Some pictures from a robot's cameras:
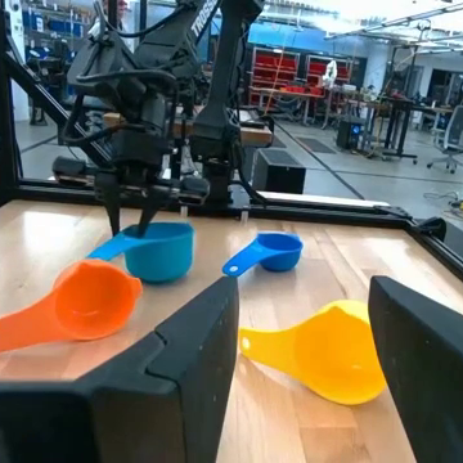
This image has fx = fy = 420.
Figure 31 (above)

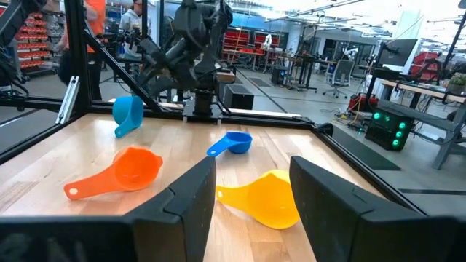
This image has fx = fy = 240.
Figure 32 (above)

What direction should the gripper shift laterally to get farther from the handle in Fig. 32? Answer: right
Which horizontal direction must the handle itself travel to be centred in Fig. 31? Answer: right
